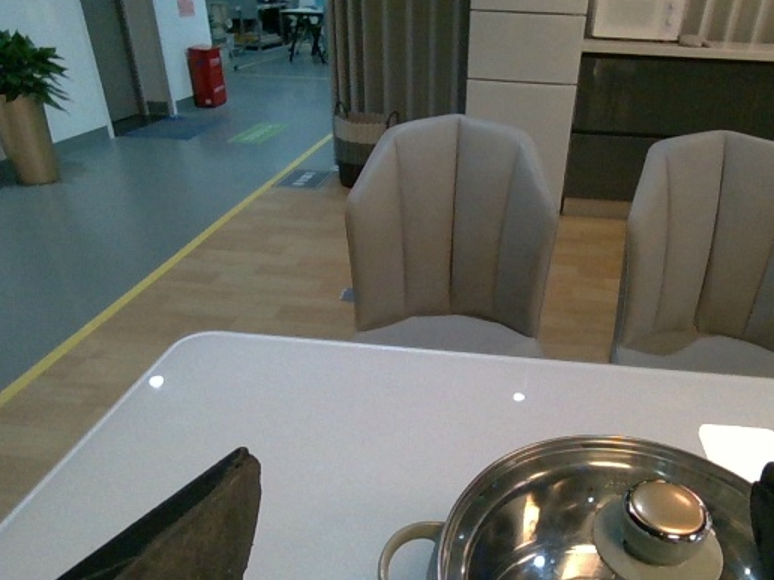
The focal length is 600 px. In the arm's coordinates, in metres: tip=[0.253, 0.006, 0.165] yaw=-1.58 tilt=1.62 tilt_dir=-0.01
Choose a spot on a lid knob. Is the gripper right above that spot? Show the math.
Lid knob: at (668, 517)
Spot straight below the gripper: below the picture
Error right in the picture: about 0.109 m
Error up in the picture: about 0.153 m
Picture right, in the arm's axes = (cos(yaw), sin(yaw)) = (cos(-1.58), sin(-1.58)) = (-0.009, -1.000)
Picture up, in the arm's axes = (-sin(yaw), cos(yaw)) = (1.000, -0.009)
Move = error right * picture right + error up * picture up = 0.109 * (-0.009, -1.000) + 0.153 * (1.000, -0.009) = (0.152, -0.110) m
New position = tip + move = (0.253, 0.006) + (0.152, -0.110) = (0.405, -0.104) m
Distance to move = sqrt(0.152^2 + (-0.110)^2) = 0.188 m
Lined up (within 0.02 m)? 0.188 >= 0.02, so no
